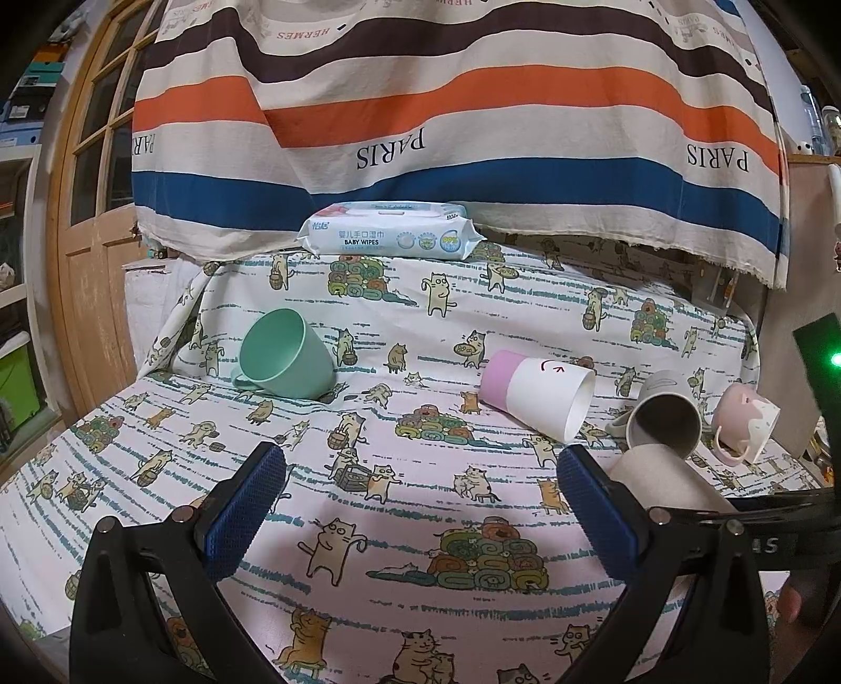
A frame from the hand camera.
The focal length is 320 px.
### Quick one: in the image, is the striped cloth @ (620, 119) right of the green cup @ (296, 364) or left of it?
right

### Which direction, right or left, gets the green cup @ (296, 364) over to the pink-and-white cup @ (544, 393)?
right

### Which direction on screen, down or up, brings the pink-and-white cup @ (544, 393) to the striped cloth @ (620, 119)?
up

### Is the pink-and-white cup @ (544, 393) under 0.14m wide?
yes

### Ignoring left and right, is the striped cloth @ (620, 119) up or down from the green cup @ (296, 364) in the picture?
up

